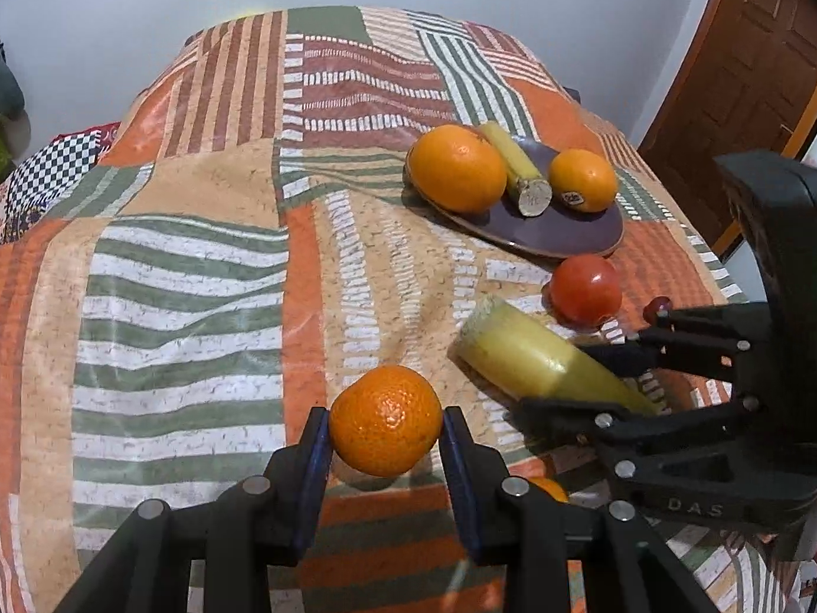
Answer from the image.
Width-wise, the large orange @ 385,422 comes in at 1.4 inches.
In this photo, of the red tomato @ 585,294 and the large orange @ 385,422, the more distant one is the red tomato.
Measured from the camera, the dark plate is 10.0 inches away.
